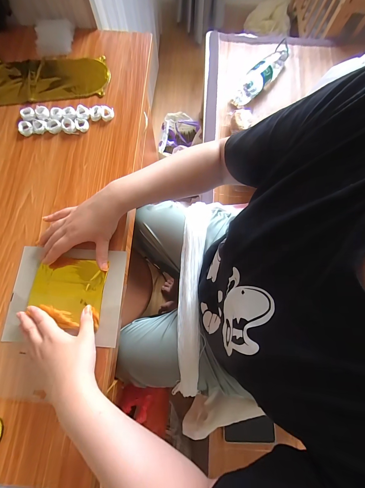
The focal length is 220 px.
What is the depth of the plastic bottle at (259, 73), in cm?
92.1
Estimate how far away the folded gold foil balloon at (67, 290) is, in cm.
39.0
